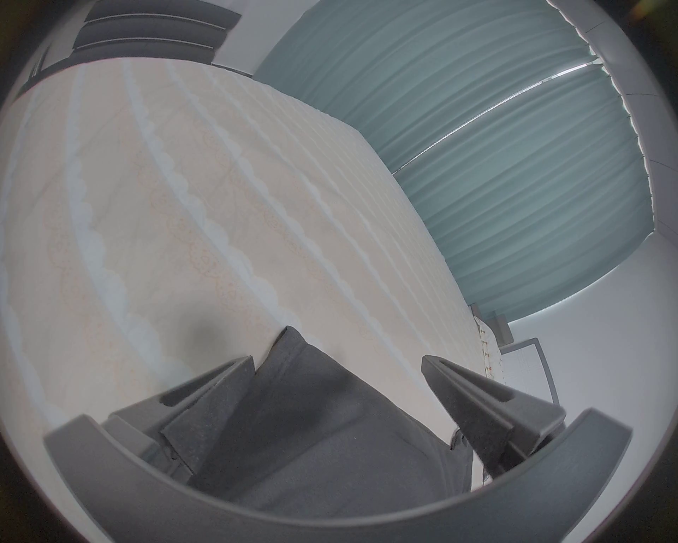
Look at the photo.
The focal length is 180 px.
Estimate the distance from the camera to point (x=230, y=240).
Answer: Around 12.7 cm.
Estimate the distance from the camera to point (x=295, y=360).
Answer: Around 11.7 cm.
Estimate the distance from the camera to point (x=332, y=208).
Answer: Around 26.1 cm.
Estimate the distance from the camera to point (x=471, y=190).
Answer: Around 103.1 cm.
Estimate the distance from the camera to point (x=267, y=123).
Answer: Around 24.0 cm.
Estimate the distance from the camera to point (x=224, y=272).
Answer: Around 11.5 cm.
Find the distance between point (x=402, y=145) and the camera.
Answer: Around 107.6 cm.
Tell me how far it is between point (x=332, y=208) and point (x=230, y=240).
Answer: Around 16.7 cm.
